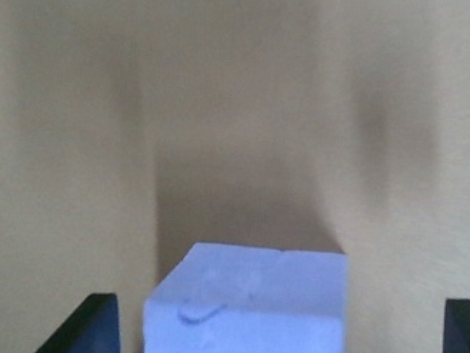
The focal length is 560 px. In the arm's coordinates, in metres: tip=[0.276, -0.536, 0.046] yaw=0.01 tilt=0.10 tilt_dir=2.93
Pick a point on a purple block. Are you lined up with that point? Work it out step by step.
Purple block: at (245, 322)
Going straight down, the gripper lands at: (282, 327)
Error right in the image ≈ -0.011 m
Error up in the image ≈ 0.002 m
Image right, in the arm's axes = (cos(yaw), sin(yaw)) = (cos(0.01), sin(0.01)) = (1.000, 0.010)
Image up, in the arm's axes = (-sin(yaw), cos(yaw)) = (-0.010, 1.000)
Move = error right · image right + error up · image up = -0.011 · (1.000, 0.010) + 0.002 · (-0.010, 1.000) = (-0.011, 0.002) m
Goal = tip + move = (0.276, -0.536) + (-0.011, 0.002) = (0.265, -0.534) m
Length of the move = √((-0.011)² + 0.002²) = 0.011 m
Lined up (within 0.02 m)? 0.011 < 0.02, so yes
